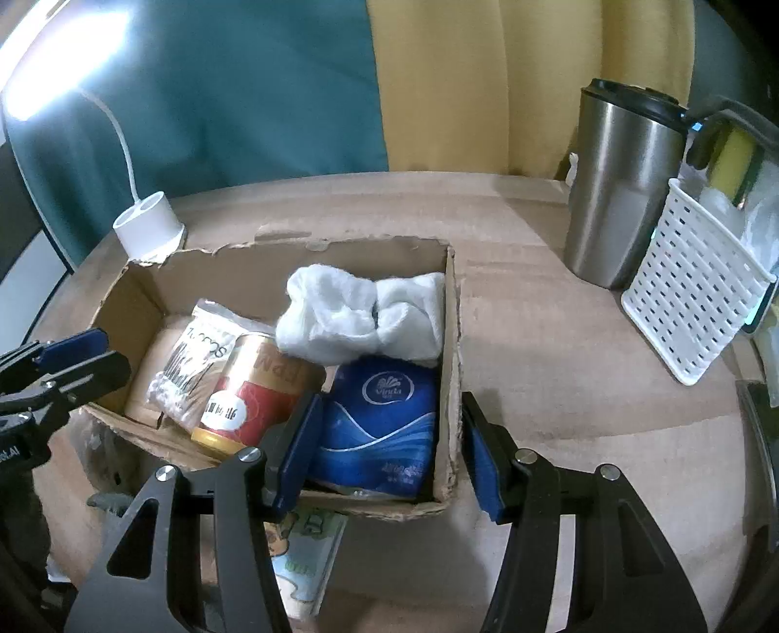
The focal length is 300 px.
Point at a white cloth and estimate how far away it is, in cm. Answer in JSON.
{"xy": [328, 324], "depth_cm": 14.3}
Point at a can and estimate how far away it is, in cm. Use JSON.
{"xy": [261, 383], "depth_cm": 12.5}
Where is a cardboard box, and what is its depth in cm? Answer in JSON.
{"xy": [147, 306], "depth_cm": 21.1}
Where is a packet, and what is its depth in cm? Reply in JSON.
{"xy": [182, 387], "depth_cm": 14.6}
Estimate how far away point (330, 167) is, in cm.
39.1
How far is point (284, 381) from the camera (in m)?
0.132
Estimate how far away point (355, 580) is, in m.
0.108
